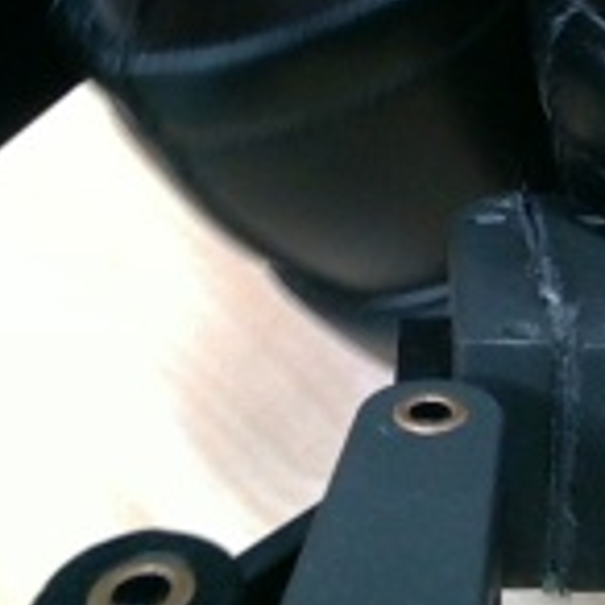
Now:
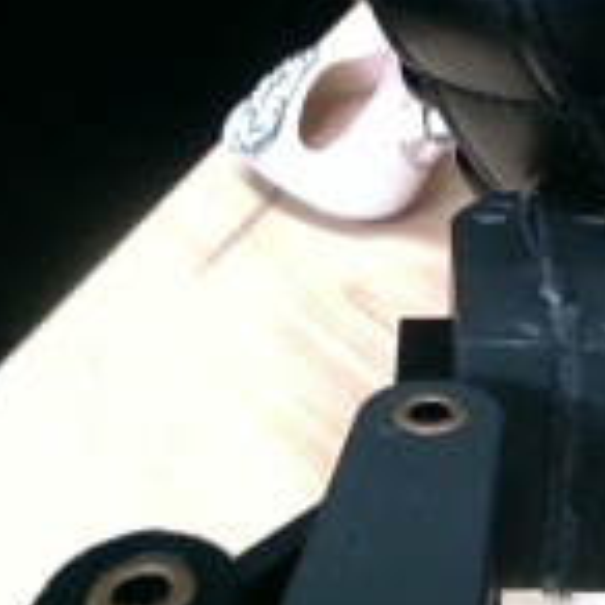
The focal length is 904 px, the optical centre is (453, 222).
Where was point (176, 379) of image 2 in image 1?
[111, 209]
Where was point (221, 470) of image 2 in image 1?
[148, 284]
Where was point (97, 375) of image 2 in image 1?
[36, 205]
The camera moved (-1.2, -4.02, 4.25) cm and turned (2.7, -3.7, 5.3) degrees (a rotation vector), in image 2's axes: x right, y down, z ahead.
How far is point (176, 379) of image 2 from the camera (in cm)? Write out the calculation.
Same point in image 1: (111, 209)
Lens distortion: small
Without the rotation = (111, 209) rotated by (-2.7, 3.7, -5.3) degrees = (178, 280)
Disparity in y = 280 - 379 = -99 px
Pixels from centre = 280 - 222 = 58 px
Depth = (focal length * move down - pixels from centre * move ahead) / disparity = (904 * (-4.02) - 58 * 4.25) / (-99) = (-3634.08 - 246.5) / (-99) = -3880.58 / (-99) = 39.2 cm
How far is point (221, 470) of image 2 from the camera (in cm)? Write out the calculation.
Same point in image 1: (148, 284)
Lens distortion: small
Without the rotation = (148, 284) rotated by (-2.7, 3.7, -5.3) degrees = (219, 350)
Disparity in y = 350 - 470 = -120 px
Pixels from centre = 350 - 222 = 128 px
Depth = (focal length * move down - pixels from centre * move ahead) / disparity = (904 * (-4.02) - 128 * 4.25) / (-120) = (-3634.08 - 544) / (-120) = -4178.08 / (-120) = 34.8 cm
